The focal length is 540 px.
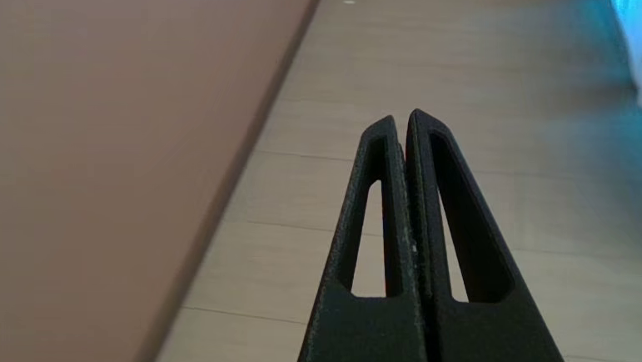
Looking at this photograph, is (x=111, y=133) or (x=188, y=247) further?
(x=188, y=247)

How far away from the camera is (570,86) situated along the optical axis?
1.32 meters

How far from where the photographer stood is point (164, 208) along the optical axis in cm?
86.2

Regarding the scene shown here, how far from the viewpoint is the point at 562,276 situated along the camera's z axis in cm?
91.0

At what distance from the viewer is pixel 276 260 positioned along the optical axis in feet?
3.23

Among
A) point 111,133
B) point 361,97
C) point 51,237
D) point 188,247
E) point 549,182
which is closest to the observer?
point 51,237

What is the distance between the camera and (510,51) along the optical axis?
4.760ft

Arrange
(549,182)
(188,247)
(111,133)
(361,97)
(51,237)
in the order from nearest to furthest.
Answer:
(51,237) < (111,133) < (188,247) < (549,182) < (361,97)

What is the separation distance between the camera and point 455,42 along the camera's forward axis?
4.905ft

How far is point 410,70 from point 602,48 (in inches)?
21.77

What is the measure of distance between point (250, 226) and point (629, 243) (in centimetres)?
69.7

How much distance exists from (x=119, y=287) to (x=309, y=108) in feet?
2.21

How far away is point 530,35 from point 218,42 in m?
0.95

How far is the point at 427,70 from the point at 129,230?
90.5 cm

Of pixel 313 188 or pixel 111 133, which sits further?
pixel 313 188

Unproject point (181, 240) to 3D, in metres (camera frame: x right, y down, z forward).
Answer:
(-0.231, 0.098, 0.929)

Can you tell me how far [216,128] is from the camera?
1.02 metres

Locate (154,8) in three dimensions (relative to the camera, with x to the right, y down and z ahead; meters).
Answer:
(-0.236, -0.245, 0.778)

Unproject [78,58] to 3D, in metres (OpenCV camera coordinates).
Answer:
(-0.274, -0.139, 0.629)

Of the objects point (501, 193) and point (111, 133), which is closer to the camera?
point (111, 133)

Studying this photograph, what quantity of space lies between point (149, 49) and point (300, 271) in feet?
1.45

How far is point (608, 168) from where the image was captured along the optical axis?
109.3 centimetres

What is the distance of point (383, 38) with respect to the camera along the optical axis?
1.53m
